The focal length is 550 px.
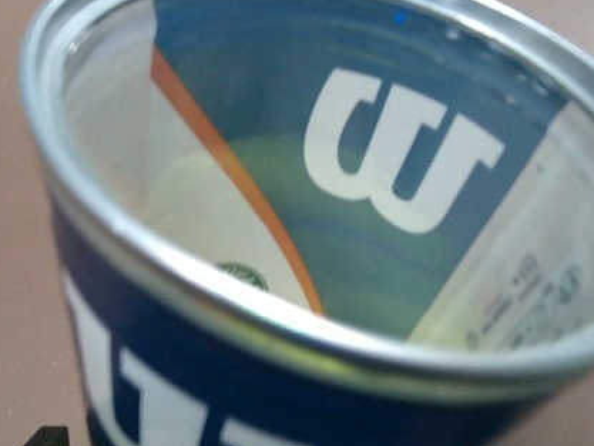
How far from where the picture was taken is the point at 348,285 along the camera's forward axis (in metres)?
0.155

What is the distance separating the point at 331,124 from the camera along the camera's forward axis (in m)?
0.139

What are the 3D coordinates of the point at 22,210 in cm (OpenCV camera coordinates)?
(-15.5, -0.7, 30.4)

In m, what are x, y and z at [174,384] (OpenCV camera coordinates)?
(-0.017, 0.022, 0.074)

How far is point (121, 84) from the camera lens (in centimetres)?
11.1

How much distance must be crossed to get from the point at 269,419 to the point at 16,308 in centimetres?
23.1

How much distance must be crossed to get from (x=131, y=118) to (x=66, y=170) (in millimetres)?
48

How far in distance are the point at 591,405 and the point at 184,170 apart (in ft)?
0.875

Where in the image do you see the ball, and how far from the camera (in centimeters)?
(278,232), 15.2 centimeters

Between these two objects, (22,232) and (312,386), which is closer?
(312,386)

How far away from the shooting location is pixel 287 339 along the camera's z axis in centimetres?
6.6

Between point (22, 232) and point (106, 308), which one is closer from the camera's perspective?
point (106, 308)

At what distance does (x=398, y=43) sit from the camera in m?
0.130

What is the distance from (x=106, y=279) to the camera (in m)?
0.070

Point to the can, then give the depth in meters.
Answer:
(191,419), 0.077 meters

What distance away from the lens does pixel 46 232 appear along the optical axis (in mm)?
296

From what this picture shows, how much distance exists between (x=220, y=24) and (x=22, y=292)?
0.205m

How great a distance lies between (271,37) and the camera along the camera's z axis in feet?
0.418

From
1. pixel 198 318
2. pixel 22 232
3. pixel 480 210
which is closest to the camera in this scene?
pixel 198 318
